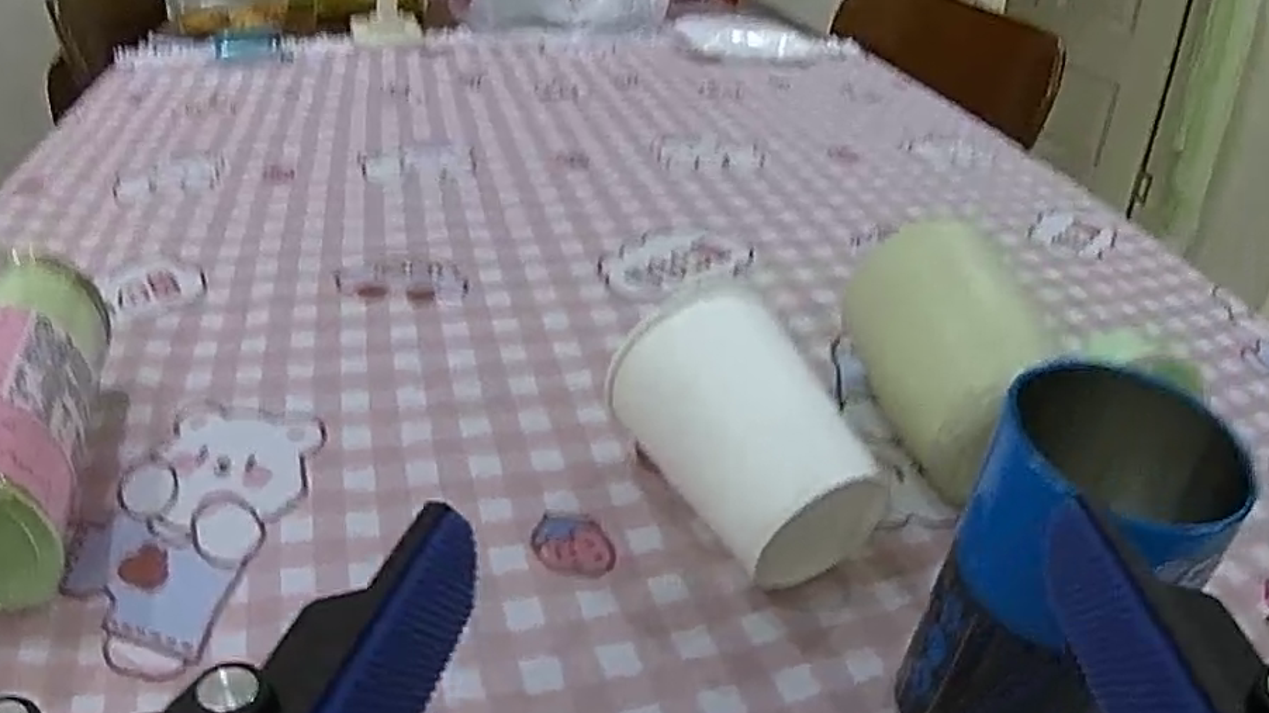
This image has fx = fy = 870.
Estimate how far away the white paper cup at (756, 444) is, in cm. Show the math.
Actual span ≈ 10.5 cm
Endpoints: (653, 314), (847, 558)
Span in the image = √((847 - 653)² + (558 - 314)²) = 312 px
Distance from the camera = focal length · actual span / span in the image = 870 · 10.5 / 312 = 29.3 cm
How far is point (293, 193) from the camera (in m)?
0.477
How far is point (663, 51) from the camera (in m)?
0.874
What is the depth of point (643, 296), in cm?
43.4
